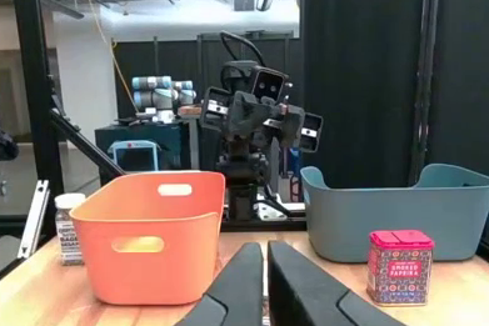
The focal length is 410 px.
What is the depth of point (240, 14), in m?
4.861
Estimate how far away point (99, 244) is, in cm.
47.3
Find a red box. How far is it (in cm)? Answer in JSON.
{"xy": [400, 255], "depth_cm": 47.1}
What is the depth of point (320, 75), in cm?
157.4
